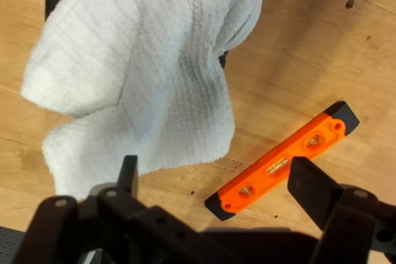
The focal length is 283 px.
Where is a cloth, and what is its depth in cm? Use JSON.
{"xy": [160, 82], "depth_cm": 17.4}
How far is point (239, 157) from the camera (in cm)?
39.4
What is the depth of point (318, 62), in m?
0.347
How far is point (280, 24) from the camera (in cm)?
32.9
